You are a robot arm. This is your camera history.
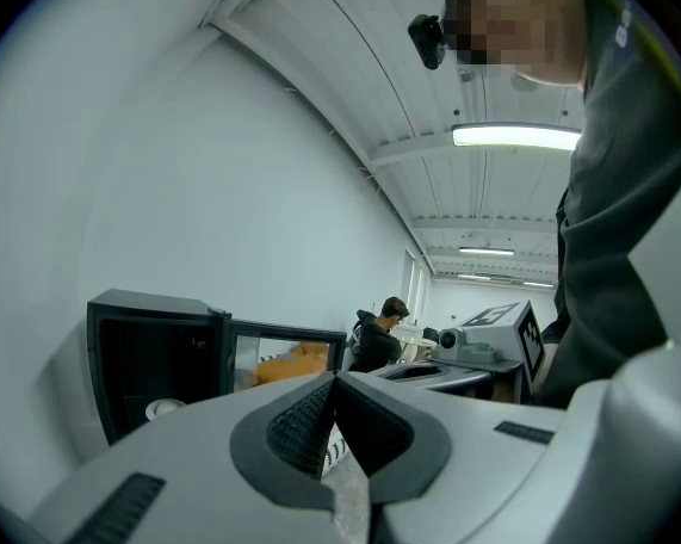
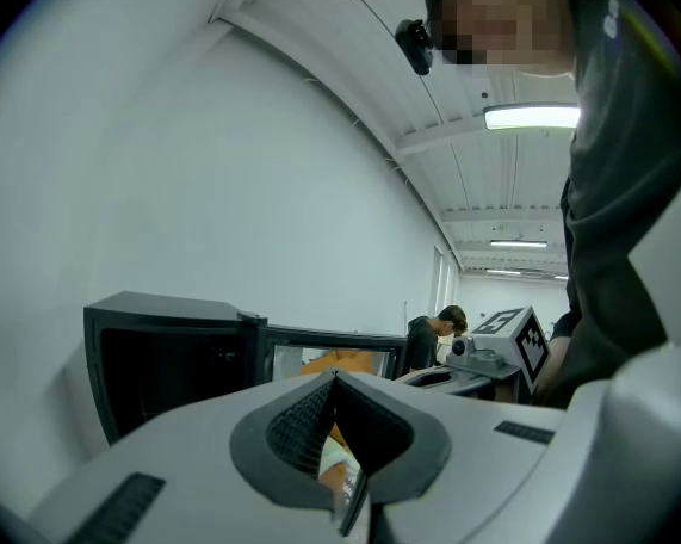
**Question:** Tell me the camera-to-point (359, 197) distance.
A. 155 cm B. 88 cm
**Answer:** A

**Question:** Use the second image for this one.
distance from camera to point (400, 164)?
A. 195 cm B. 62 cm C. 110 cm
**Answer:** A

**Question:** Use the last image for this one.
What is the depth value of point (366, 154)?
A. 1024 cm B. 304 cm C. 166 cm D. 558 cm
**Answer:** C

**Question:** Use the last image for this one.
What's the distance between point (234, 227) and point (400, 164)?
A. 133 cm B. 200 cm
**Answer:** B

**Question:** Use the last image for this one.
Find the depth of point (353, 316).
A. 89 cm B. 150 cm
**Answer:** B

